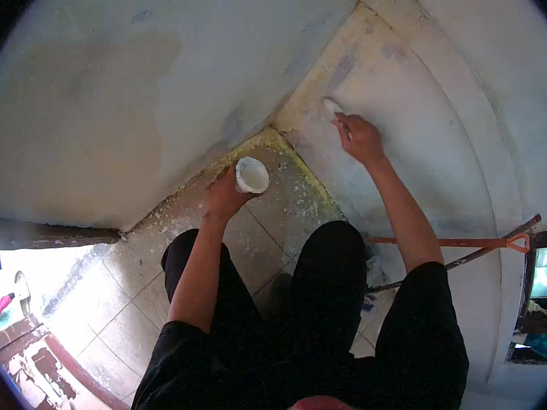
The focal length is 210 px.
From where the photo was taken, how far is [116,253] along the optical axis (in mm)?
633

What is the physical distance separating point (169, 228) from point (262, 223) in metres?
0.367

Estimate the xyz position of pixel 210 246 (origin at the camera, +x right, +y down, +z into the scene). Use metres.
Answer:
(-0.133, 0.086, 0.419)

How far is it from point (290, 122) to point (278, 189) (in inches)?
10.91

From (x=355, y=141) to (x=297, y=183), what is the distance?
48.1 cm

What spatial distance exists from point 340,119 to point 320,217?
538 mm

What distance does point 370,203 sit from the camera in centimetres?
75.3

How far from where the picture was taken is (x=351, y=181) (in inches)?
29.54

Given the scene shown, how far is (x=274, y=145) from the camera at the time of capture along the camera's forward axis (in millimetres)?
890

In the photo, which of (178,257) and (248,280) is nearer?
(178,257)

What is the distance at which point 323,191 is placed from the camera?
927 millimetres

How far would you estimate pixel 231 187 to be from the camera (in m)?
0.495

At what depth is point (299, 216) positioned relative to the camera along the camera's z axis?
0.883m

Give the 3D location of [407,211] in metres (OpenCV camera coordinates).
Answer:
(0.271, 0.014, 0.364)

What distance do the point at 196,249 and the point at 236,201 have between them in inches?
6.02

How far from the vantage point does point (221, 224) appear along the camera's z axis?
0.456 metres

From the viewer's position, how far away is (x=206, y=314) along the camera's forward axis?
0.348 meters

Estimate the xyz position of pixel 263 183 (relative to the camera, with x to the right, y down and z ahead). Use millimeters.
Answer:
(-24, -52, 508)

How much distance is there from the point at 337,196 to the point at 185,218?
62.9cm

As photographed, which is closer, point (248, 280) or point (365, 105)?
point (365, 105)
